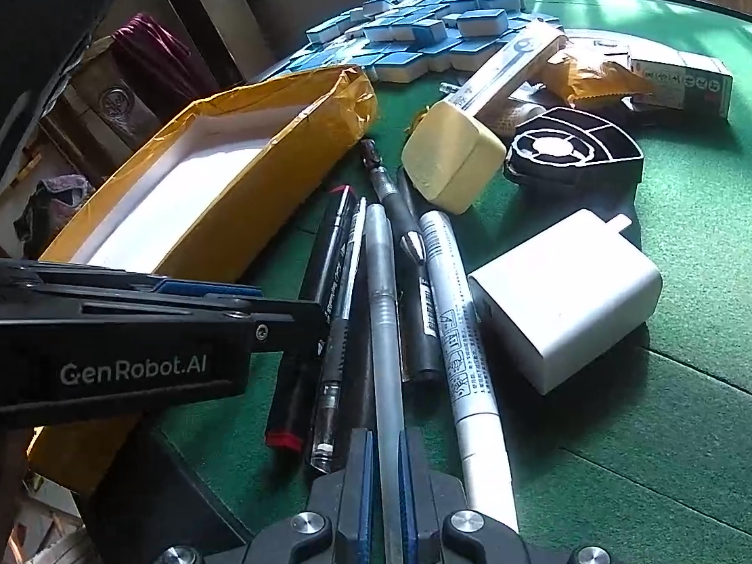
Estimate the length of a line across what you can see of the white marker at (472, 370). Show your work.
Actual span ≈ 1.4 cm
Endpoints: (446, 375), (487, 368)
Span in the image = √((487 − 446)² + (375 − 368)²) = 42 px
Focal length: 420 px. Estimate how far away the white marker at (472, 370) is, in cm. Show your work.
Distance = focal length × actual span / span in the image = 420 × 1.4 / 42 = 14.0 cm
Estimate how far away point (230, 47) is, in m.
1.365
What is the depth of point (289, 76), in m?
0.297
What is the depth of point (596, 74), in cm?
19.9
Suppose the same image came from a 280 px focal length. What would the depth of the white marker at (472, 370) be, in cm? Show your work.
Distance = focal length × actual span / span in the image = 280 × 1.4 / 42 = 9.3 cm
